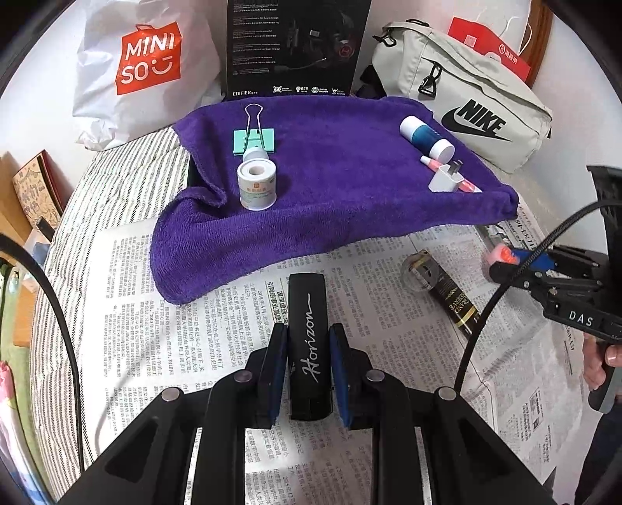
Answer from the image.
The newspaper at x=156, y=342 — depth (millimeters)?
123 millimeters
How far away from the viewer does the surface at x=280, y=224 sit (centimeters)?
13.7 centimeters
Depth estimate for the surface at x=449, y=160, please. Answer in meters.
0.248 meters
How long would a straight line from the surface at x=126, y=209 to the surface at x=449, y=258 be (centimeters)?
30.3 centimeters
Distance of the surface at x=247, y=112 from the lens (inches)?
8.9 inches
